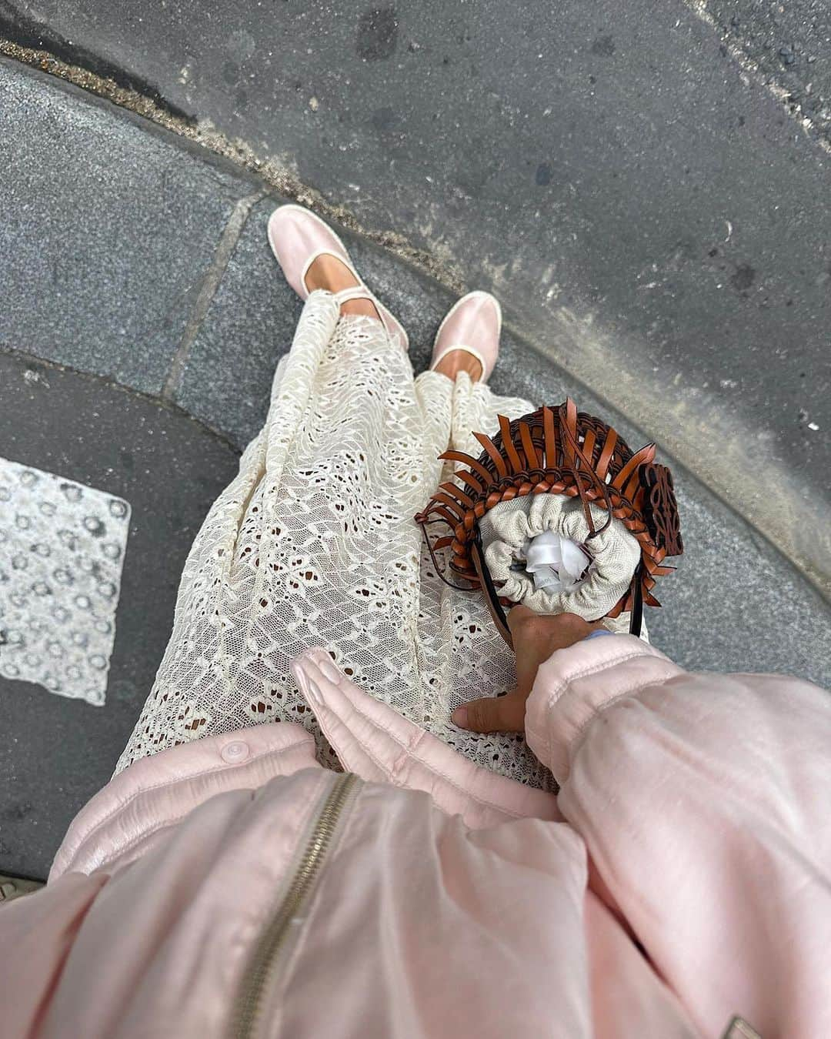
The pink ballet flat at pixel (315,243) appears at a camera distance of 980 millimeters.
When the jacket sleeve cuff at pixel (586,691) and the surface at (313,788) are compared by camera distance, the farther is the jacket sleeve cuff at pixel (586,691).
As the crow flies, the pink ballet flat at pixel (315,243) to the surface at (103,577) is 458 millimeters.
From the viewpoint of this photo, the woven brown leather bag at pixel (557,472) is 672 millimeters away.
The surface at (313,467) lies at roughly 742 millimeters from the camera.
